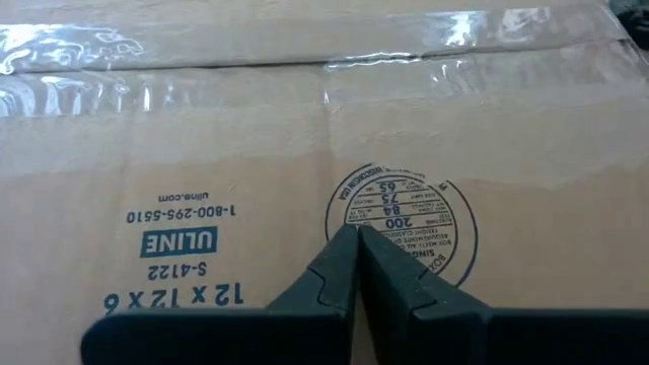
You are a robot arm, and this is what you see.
The distance from the camera to point 532,215 is thirteen centimetres.
Seen from the camera, point 467,308 lies at a depth of six centimetres.
Straight-line distance, point 151,51 to point 114,269: eleven centimetres.
A straight line from point 364,145 to point 617,188 would be ten centimetres long.
Looking at point 364,145 and point 114,269, the one further back is point 364,145.
Point 617,188 lies at roughly thirteen centimetres from the camera.
Point 151,51 appears at a camera distance of sixteen centimetres.
